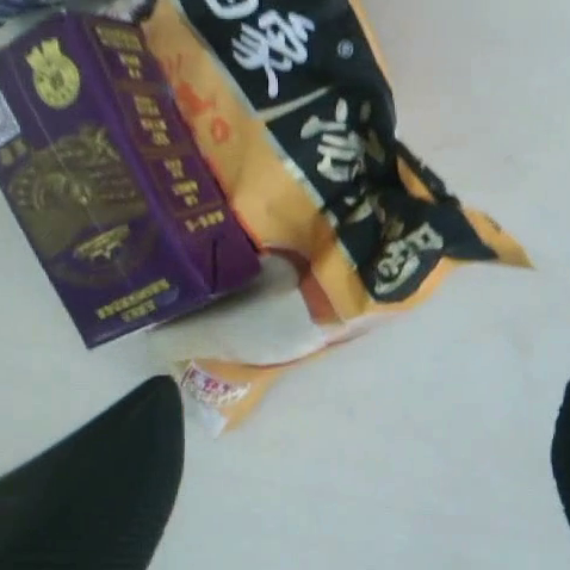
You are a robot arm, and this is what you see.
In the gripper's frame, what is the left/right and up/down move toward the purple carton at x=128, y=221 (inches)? 2.7 to the left; 1.0 up
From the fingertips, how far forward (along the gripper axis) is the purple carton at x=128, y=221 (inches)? 2.3
